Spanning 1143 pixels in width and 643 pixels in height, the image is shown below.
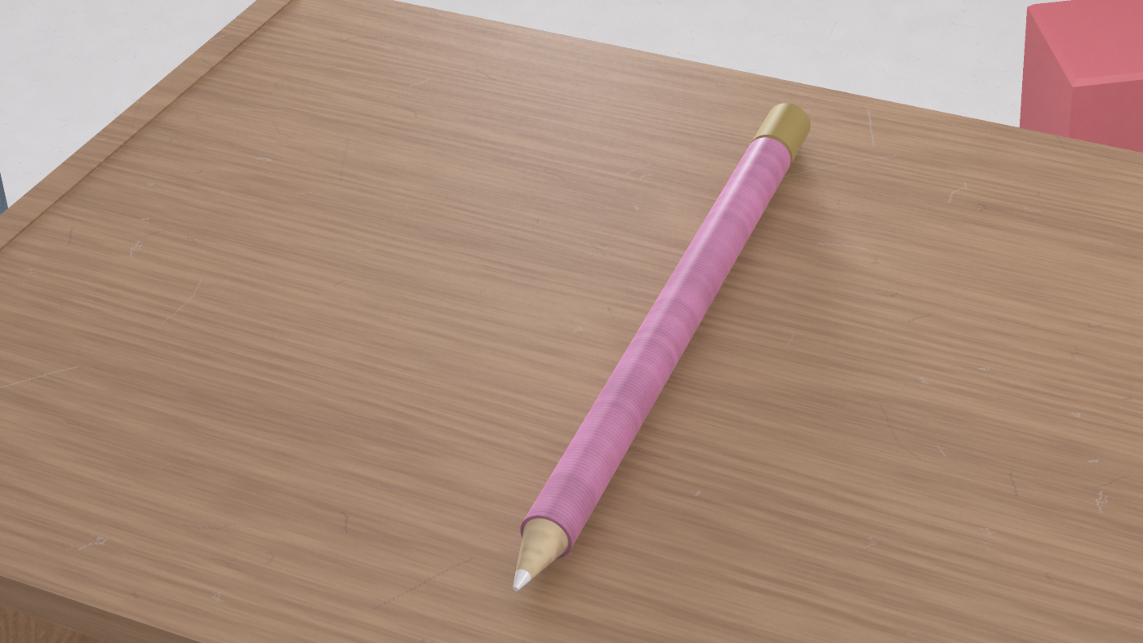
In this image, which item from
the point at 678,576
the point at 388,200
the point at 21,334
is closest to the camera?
the point at 678,576

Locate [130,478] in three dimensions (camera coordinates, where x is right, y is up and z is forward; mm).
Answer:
(-67, -24, 371)

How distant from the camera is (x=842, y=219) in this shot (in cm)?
41.7

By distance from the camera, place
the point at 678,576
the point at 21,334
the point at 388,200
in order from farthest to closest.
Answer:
the point at 388,200 → the point at 21,334 → the point at 678,576

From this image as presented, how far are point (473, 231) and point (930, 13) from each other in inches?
117.13

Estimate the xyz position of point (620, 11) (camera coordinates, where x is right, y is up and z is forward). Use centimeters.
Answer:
(6.8, 42.6, 337.6)

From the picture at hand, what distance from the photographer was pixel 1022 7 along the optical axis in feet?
10.908

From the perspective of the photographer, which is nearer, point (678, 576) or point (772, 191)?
point (678, 576)

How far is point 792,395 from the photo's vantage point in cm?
37.9

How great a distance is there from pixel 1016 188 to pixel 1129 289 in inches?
1.33

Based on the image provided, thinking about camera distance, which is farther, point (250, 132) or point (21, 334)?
point (250, 132)

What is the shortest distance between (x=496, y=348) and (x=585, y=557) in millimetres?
53

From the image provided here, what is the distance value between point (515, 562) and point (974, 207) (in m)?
0.115

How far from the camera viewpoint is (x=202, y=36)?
11.091 ft

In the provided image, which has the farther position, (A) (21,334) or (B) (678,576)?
(A) (21,334)

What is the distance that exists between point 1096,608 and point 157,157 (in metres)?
0.195

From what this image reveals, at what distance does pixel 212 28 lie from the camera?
3398 mm

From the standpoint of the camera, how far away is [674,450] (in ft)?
1.213

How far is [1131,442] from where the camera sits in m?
0.366

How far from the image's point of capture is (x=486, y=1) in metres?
3.419

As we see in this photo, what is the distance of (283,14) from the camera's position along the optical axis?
1.595ft

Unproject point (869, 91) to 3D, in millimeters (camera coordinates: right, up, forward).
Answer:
(383, 296, 3169)

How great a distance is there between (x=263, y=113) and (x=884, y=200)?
117 millimetres
